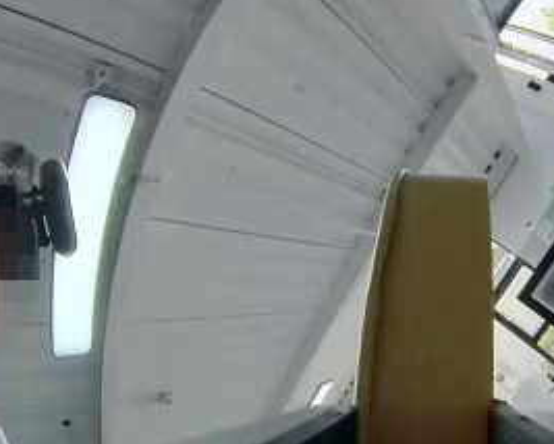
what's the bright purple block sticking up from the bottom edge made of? the block sticking up from the bottom edge is tan or mustard brown, not purple, and i can't tell what it's made of.
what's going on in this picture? it's a tilted, wide-angle view up at a white paneled ceiling with a glowing light on the left, a brownish block rising from the bottom, and some window-like frames on the right.
Work out how far point (320, 169) is from point (395, 102). (in centimeters) Just the number. 74
Quick check: how far is point (449, 430) from the point located at (424, 330)? (in centimeters) Just the number. 4
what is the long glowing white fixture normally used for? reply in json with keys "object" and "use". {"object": "ceiling light", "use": "lighting up a room"}
Depth-wise, which is further back, point (544, 175) or the point located at (424, 330)? point (544, 175)
For this photo, is point (320, 169) or point (131, 279) closer to the camera? point (131, 279)
